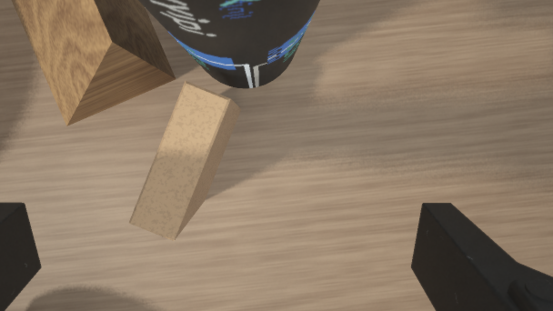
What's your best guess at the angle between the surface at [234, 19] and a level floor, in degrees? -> 90
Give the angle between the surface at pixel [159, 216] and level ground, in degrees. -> 0
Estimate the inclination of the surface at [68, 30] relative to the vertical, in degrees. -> 38
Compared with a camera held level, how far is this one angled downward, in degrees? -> 85
